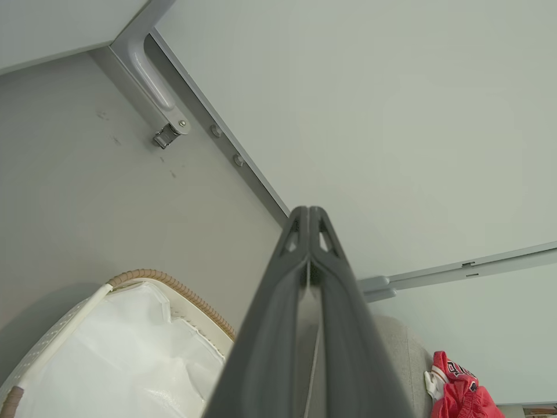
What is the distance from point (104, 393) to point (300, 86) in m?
0.626

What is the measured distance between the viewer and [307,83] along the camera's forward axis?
59.7 cm

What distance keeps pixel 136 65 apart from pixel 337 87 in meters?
0.395

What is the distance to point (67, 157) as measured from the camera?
1.577 feet

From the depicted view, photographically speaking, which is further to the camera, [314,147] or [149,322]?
[314,147]

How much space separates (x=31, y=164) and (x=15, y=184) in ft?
0.130

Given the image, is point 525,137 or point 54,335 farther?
point 525,137

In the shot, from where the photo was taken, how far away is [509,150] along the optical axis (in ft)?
1.844

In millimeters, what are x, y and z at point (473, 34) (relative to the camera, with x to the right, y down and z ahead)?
(347, -312, 455)

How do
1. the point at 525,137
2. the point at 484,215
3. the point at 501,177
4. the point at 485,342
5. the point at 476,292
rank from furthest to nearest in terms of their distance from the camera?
the point at 485,342
the point at 476,292
the point at 484,215
the point at 501,177
the point at 525,137

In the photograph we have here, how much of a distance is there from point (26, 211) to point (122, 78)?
13.25 inches

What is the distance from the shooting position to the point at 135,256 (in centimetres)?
52.5

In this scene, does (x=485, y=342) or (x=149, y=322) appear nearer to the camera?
(x=149, y=322)

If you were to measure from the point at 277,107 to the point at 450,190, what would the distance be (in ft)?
1.537

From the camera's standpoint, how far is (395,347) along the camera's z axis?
0.600 meters

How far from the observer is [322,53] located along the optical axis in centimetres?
54.9

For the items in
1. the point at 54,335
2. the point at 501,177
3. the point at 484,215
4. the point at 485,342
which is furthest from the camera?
the point at 485,342

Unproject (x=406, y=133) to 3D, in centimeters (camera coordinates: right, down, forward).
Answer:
(28.8, -17.0, 60.5)

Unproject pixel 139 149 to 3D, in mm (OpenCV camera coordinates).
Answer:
(-284, -123, 594)

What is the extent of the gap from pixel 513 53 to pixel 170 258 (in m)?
0.750

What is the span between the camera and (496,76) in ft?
1.589

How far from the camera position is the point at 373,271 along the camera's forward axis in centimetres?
91.1

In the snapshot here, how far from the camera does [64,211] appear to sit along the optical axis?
456 millimetres
